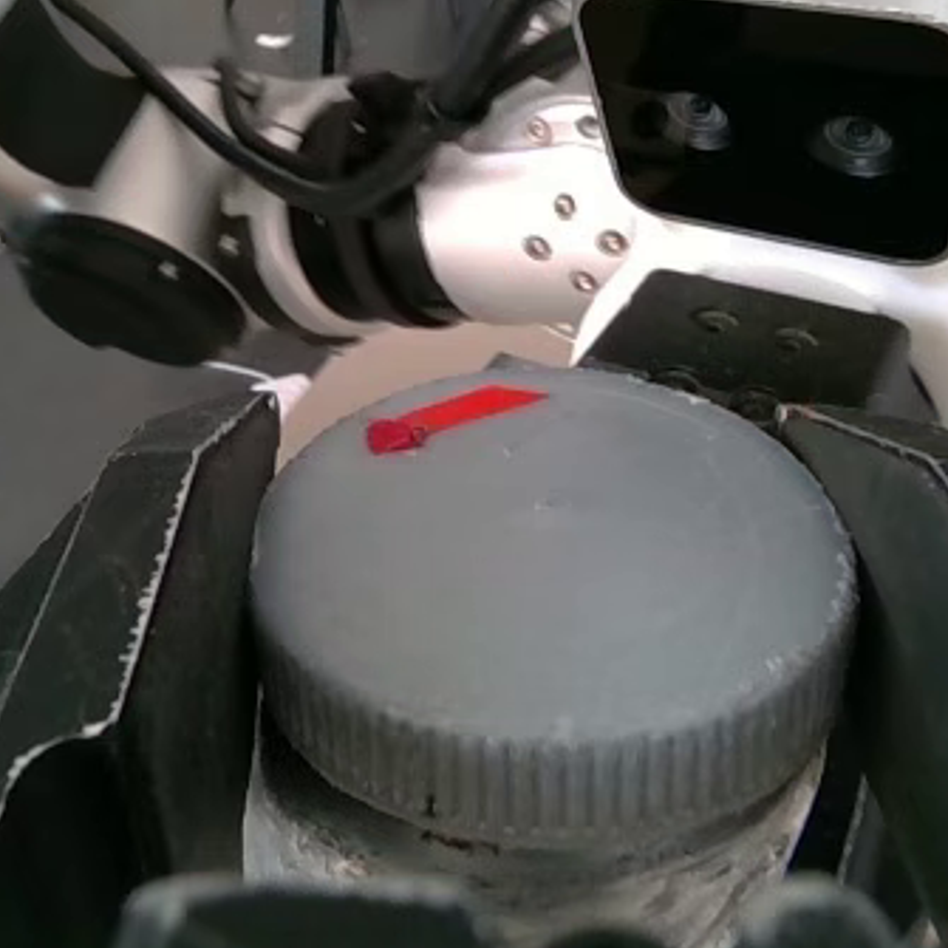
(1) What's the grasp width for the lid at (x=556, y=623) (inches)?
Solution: 1.7 inches
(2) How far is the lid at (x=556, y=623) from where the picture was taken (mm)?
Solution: 76 millimetres
